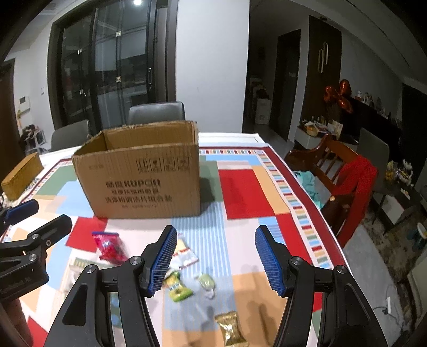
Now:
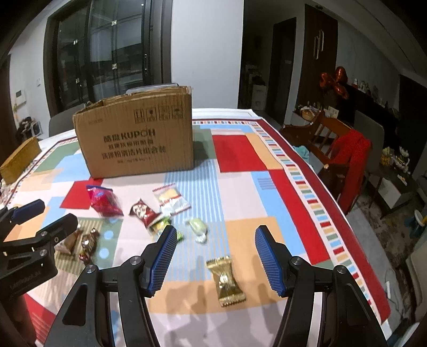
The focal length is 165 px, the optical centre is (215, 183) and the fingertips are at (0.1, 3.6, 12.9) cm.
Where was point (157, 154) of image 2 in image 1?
[163, 203]
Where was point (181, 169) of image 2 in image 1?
[187, 215]
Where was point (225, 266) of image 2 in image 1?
[231, 320]
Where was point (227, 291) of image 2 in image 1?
[233, 341]
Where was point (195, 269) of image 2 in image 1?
[204, 323]
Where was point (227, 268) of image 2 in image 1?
[233, 322]
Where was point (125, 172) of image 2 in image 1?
[130, 215]
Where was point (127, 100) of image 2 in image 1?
[128, 148]
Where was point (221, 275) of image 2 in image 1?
[227, 327]
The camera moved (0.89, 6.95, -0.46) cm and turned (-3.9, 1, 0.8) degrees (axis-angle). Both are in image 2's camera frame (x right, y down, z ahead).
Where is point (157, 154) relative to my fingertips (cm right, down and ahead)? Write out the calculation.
Same point in image 1: (163, 203)
Lens distortion: small
Corrected for the turn = (163, 203) rotated by (3.9, -1, -0.8) degrees = (160, 193)
Disparity in y = 193 - 154 = 39 px
Pixels from centre = 193 - 183 = 10 px
Depth = (focal length · move down - pixels from centre · move ahead) / disparity = (165 · 6.95 - 10 · (-0.46)) / 39 = (1146.75 - (-4.6)) / 39 = 1151.35 / 39 = 29.5 cm
Right of the camera ≈ -11.1 cm
Down from the camera ≈ -5.5 cm
From the fingertips = (right, down, depth) - fingertips = (-11.1, -5.5, 29.5) - (0.1, 3.6, 12.9) = (-11.2, -9.1, 16.6) cm
Between the fingers? no
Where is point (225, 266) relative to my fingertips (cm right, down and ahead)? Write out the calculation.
Same point in image 1: (231, 320)
Lens distortion: too large to triangulate
Estimated depth ≈ 17.6 cm
Right of the camera ≈ 1.1 cm
Down from the camera ≈ 9.7 cm
From the fingertips = (right, down, depth) - fingertips = (1.1, 9.7, 17.6) - (0.1, 3.6, 12.9) = (1.0, 6.1, 4.7) cm
Between the fingers? no
